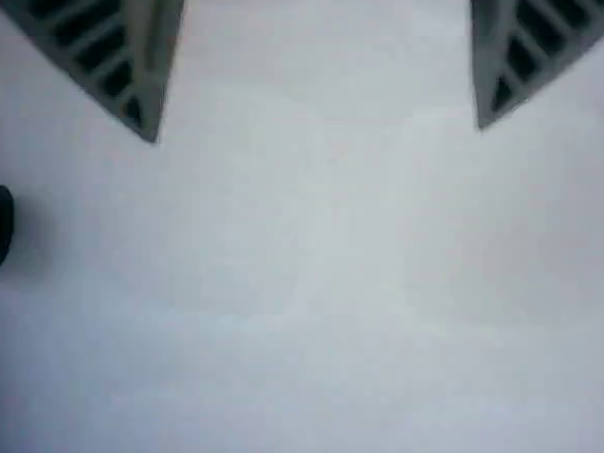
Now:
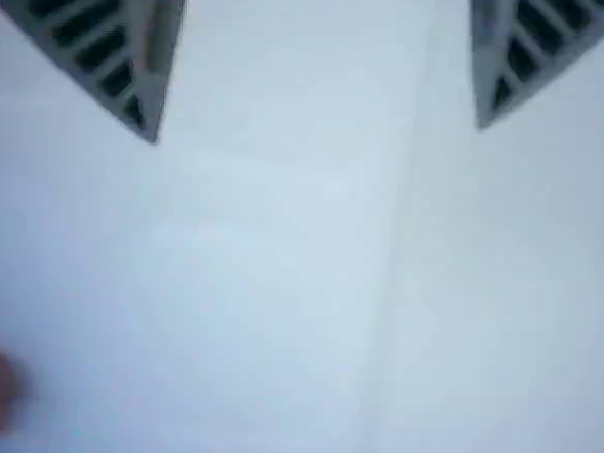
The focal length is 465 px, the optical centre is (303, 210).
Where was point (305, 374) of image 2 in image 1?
[253, 287]
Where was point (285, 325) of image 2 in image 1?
[229, 244]
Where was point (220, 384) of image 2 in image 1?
[174, 307]
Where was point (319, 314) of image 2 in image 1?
[261, 229]
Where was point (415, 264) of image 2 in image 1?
[350, 170]
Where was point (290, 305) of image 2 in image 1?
[232, 225]
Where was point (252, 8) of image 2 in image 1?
out of view
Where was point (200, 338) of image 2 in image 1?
[147, 267]
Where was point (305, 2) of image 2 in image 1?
out of view
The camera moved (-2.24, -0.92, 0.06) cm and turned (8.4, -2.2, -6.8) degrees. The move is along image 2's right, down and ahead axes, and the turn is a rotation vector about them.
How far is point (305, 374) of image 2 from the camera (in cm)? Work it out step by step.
Match in image 1: (253, 287)
Lens distortion: small
Without the rotation = (253, 287) rotated by (-8.4, 2.2, 6.8) degrees = (256, 353)
Parallax in x = 256 - 305 = -49 px
Pixels from centre = 256 - 303 = -47 px
Depth = (focal length * move right - pixels from centre * move ahead) / parallax = (465 * (-2.24) - (-47) * 0.06) / (-49) = (-1041.6 - (-2.82)) / (-49) = -1038.78 / (-49) = 21.2 cm
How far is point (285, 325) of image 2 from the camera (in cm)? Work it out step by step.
Match in image 1: (229, 244)
Lens distortion: small
Without the rotation = (229, 244) rotated by (-8.4, 2.2, 6.8) degrees = (238, 305)
Parallax in x = 238 - 285 = -47 px
Pixels from centre = 238 - 303 = -65 px
Depth = (focal length * move right - pixels from centre * move ahead) / parallax = (465 * (-2.24) - (-65) * 0.06) / (-47) = (-1041.6 - (-3.9)) / (-47) = -1037.7 / (-47) = 22.1 cm
